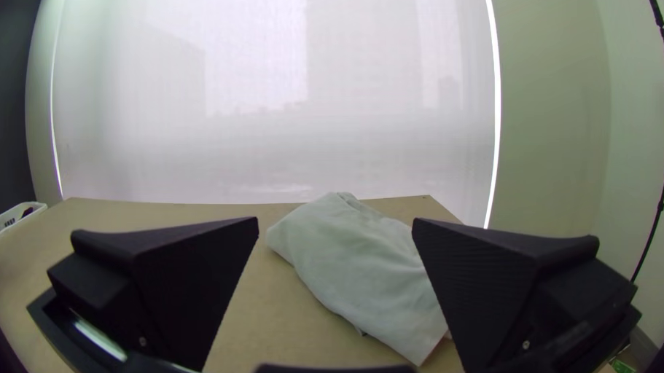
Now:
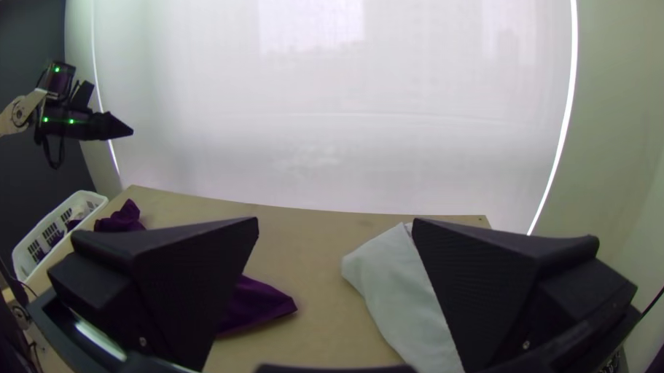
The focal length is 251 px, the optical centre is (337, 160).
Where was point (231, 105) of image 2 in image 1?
[169, 108]
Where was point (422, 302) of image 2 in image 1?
[364, 251]
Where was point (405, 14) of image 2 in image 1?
[328, 14]
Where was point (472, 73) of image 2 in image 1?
[395, 60]
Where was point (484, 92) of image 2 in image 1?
[408, 77]
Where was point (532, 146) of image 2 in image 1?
[468, 127]
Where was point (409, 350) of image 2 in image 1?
[359, 309]
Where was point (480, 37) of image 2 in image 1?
[399, 28]
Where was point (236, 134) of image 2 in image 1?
[172, 138]
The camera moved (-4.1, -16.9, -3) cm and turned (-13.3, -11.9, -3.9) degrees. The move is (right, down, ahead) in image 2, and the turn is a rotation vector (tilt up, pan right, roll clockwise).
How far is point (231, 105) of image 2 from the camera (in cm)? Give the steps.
Match in image 1: (169, 108)
Lens distortion: too large to triangulate
Estimated depth: about 67.5 cm
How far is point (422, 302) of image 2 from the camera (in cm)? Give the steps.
Match in image 1: (364, 251)
Lens distortion: too large to triangulate
Estimated depth: about 31.6 cm
